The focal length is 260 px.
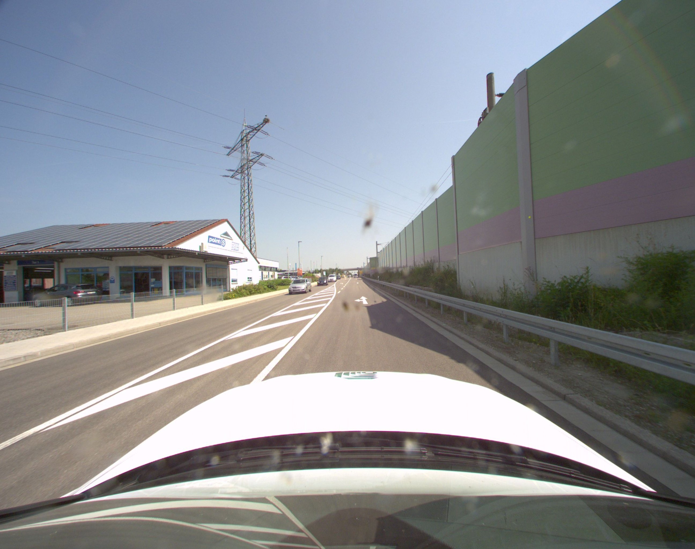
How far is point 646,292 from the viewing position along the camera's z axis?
4148 mm

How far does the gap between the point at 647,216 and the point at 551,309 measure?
241 cm

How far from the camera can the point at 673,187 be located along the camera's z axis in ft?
15.5

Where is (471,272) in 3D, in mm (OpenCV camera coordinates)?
(4891, -25, 10642)

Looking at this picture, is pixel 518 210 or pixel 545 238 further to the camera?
pixel 518 210

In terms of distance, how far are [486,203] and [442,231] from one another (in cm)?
880

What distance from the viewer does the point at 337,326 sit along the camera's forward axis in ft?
25.2

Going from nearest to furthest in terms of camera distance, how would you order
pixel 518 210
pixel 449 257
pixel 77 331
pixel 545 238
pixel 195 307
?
pixel 545 238 < pixel 518 210 < pixel 77 331 < pixel 195 307 < pixel 449 257

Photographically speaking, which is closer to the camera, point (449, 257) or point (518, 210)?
point (518, 210)

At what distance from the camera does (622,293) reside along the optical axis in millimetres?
4920

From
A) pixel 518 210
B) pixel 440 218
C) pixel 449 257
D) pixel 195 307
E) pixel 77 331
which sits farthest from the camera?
pixel 440 218

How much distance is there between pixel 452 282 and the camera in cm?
1276

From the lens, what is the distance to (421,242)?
23.0 metres

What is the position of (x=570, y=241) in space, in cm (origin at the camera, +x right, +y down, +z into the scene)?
(522, -73, 620)

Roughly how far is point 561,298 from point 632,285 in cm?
120

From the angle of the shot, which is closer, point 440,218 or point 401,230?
point 440,218

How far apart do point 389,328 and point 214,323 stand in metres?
6.61

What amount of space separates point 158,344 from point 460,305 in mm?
8170

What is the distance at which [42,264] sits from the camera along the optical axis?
69.6 ft

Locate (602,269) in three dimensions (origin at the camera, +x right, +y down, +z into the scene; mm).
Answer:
(5480, -85, 5703)

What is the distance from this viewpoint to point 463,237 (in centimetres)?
1133

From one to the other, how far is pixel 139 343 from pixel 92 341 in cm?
177

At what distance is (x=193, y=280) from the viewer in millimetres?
24895
